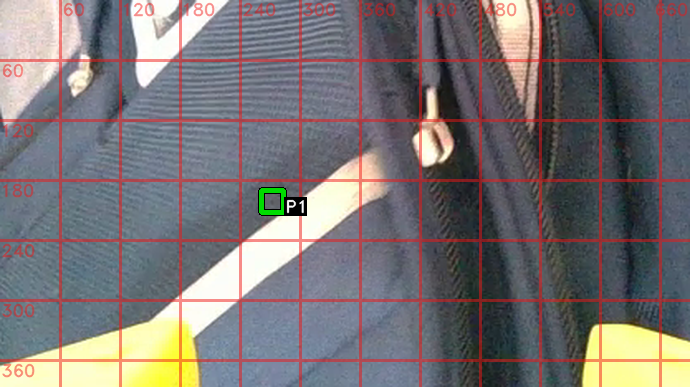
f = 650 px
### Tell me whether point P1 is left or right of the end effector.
left

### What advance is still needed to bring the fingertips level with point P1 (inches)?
2.9

